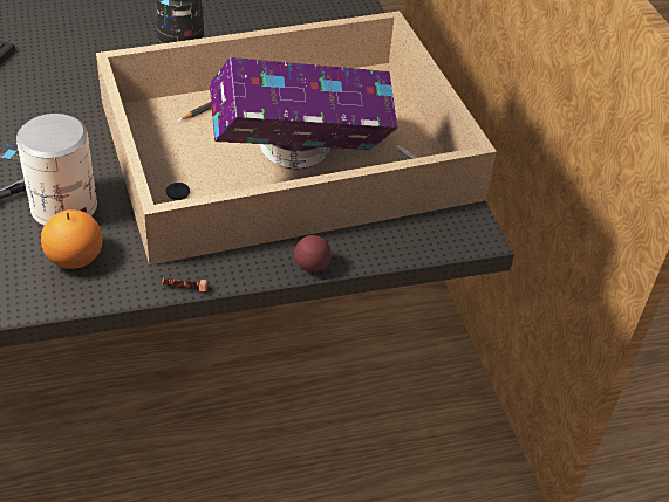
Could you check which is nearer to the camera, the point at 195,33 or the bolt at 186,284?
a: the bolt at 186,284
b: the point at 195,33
a

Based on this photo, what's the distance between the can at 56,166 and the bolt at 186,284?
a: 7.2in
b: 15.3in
a

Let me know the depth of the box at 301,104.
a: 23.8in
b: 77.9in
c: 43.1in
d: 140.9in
c

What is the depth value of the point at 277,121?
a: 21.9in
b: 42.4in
b

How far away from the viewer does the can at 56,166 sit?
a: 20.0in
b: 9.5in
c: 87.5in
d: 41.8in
d

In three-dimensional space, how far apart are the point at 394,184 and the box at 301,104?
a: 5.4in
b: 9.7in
a

